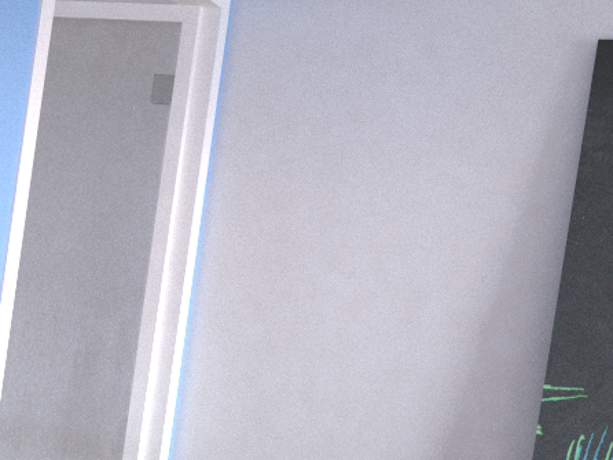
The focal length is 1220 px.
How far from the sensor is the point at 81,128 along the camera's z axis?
4363mm

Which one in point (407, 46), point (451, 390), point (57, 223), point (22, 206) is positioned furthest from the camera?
point (57, 223)

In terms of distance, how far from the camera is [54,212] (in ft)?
14.3

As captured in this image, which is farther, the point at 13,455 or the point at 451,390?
the point at 13,455

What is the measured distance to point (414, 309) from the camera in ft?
12.9

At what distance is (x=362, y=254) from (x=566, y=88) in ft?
2.73

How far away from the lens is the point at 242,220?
4217 millimetres

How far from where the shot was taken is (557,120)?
12.6 feet

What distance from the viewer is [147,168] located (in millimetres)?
4257

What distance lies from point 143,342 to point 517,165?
1383mm

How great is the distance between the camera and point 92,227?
4294mm

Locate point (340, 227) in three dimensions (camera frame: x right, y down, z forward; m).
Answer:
(0.11, -0.01, 4.07)

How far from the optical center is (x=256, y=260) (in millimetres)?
4171

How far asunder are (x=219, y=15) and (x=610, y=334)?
5.68 feet

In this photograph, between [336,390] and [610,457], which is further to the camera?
[336,390]

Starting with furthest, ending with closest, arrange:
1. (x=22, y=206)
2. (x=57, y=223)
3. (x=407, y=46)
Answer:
1. (x=57, y=223)
2. (x=407, y=46)
3. (x=22, y=206)

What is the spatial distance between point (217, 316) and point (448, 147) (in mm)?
975

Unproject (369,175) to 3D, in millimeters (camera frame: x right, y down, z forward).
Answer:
(206, -178, 4061)

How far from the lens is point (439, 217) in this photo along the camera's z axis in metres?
3.94

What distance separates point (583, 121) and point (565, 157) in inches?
4.7

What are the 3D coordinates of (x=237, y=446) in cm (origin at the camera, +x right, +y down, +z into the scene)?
(-24, 74, 409)

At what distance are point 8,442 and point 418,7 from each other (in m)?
2.06
